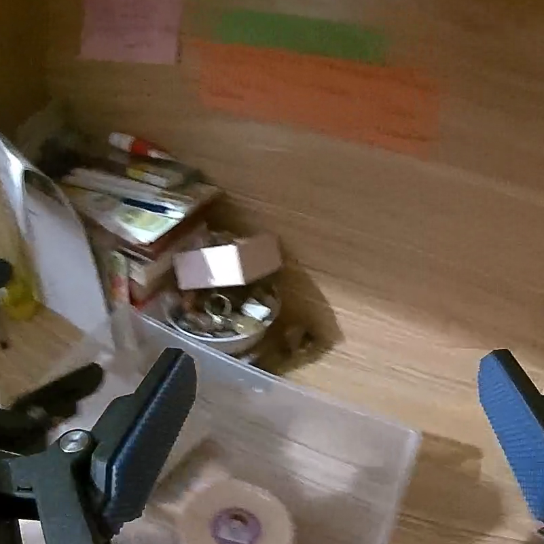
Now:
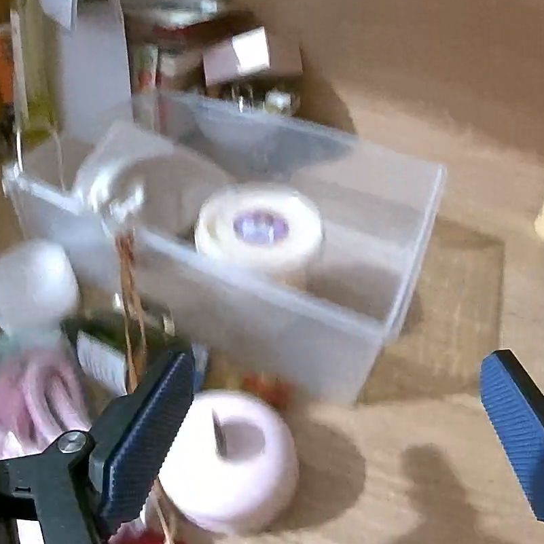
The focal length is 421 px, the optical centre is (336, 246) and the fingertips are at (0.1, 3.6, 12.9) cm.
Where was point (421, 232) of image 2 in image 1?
[391, 508]
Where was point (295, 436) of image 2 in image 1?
out of view
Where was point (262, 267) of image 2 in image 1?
out of view
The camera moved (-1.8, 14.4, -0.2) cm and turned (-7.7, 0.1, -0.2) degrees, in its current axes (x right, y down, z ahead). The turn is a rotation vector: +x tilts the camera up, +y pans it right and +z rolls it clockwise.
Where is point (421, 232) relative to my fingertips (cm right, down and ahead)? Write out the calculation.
Match in image 1: (391, 508)
Lens distortion: too large to triangulate
Depth by eye ≈ 22.2 cm
Right of the camera = (x - centre x) * depth / focal length = (421 - 336) * 22.2 / 421 = 4.5 cm
Down from the camera = (y - centre y) * depth / focal length = (232 - 246) * 22.2 / 421 = -0.7 cm
From the fingertips = (right, down, depth) - fingertips = (4.5, -0.7, 22.2) - (0.1, 3.6, 12.9) = (4.4, -4.3, 9.3) cm
Between the fingers? no
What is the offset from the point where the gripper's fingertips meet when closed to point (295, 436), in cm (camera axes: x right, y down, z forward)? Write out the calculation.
Match in image 1: out of view, so can't triangulate
Depth by eye ≈ 19.9 cm
Right of the camera ≈ -2.1 cm
Down from the camera ≈ 9.7 cm
From the fingertips = (right, down, depth) - fingertips = (-2.1, 9.7, 19.9) - (0.1, 3.6, 12.9) = (-2.2, 6.1, 7.0) cm
Between the fingers? no
